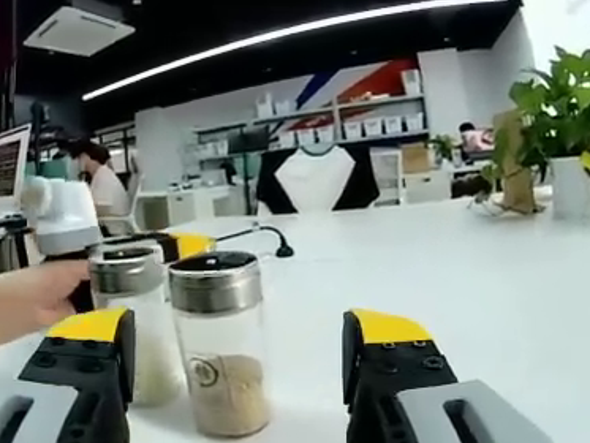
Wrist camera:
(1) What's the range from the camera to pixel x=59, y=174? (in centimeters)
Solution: 164.4 centimeters
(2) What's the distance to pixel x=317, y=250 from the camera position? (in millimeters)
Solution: 685 millimeters
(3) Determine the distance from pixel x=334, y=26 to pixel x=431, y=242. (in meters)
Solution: 4.386 meters
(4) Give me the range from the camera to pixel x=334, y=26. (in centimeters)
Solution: 406.1 centimeters
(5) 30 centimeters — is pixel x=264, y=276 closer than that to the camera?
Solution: nope
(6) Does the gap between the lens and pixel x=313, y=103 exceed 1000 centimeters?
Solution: nope
